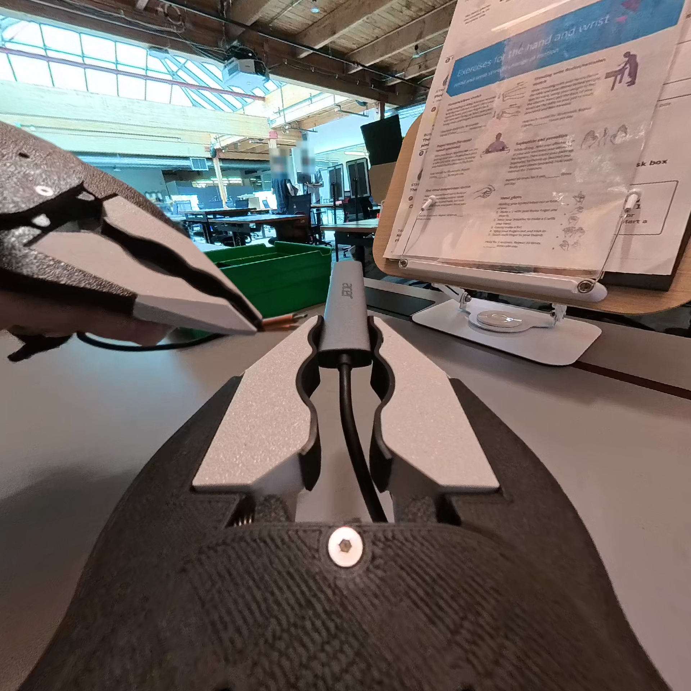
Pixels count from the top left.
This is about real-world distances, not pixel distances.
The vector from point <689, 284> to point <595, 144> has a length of 15.5 cm.
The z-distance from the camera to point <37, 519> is 19.5 cm.
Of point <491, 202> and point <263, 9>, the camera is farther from point <263, 9>.
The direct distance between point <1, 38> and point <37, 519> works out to 699.5 cm.
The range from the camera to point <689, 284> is 23.1 cm.
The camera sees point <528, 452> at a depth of 7.1 cm.
